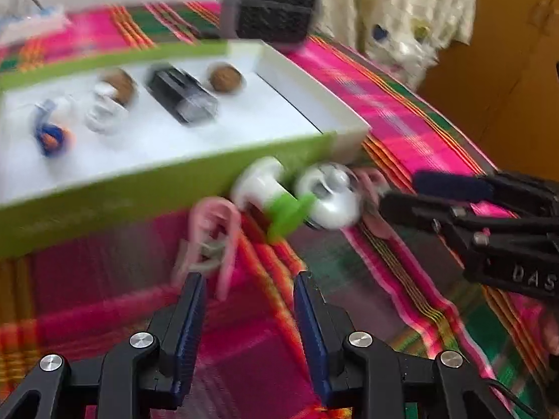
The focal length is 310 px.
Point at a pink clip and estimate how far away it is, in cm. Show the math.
Location: (214, 213)
Opposite edges: (188, 240), (235, 253)
Span in pixels = √((235 - 188)² + (253 - 240)²) = 49 px
Actual span ≈ 2.2 cm
Depth = focal length × actual span / span in pixels = 310 × 2.2 / 49 = 13.9 cm
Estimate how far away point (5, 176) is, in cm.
14.9
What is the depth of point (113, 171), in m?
0.170
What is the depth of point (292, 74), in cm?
25.0
